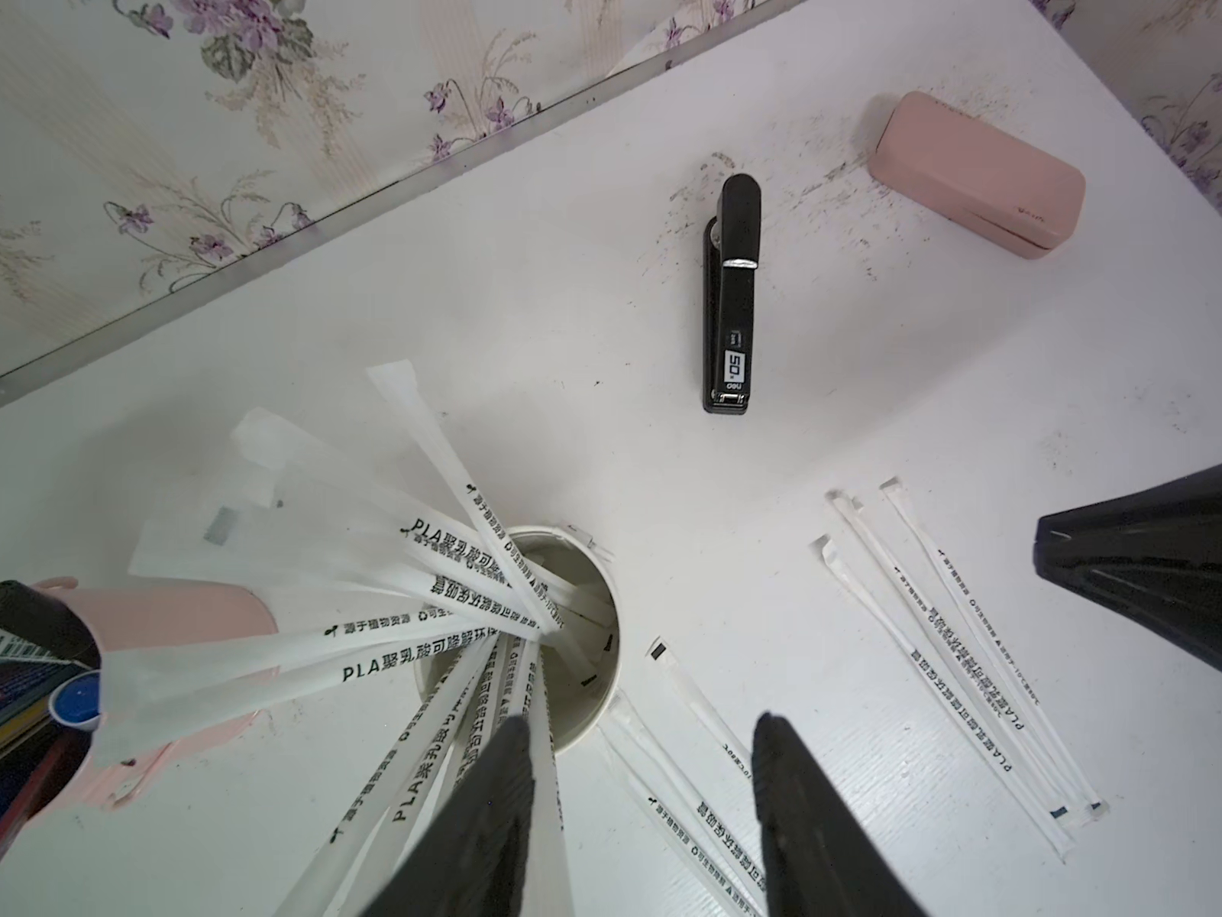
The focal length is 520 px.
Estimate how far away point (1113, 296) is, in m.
0.425
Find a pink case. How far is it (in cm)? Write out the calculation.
Pixel: (947, 160)
Edges: (886, 128), (1074, 225)
Apparent span = sqrt((1074 - 886)^2 + (225 - 128)^2) = 212 px
Physical span: about 16.3 cm
Depth = focal length * physical span / apparent span = 520 * 16.3 / 212 = 40.0 cm
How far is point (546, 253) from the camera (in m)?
0.398
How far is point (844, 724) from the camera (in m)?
0.339
